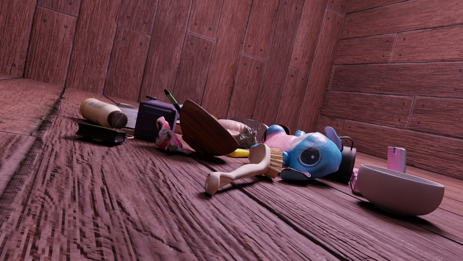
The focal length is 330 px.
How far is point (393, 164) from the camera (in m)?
0.702
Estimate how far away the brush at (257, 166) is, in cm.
52.2
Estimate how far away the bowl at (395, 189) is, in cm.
57.2
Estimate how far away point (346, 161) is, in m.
0.764
